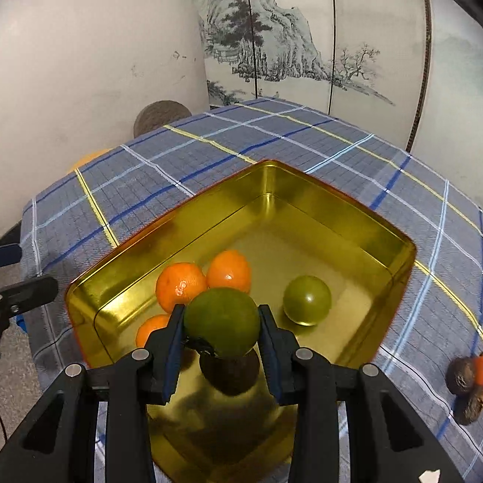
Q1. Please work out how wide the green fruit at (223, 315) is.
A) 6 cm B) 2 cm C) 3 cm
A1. C

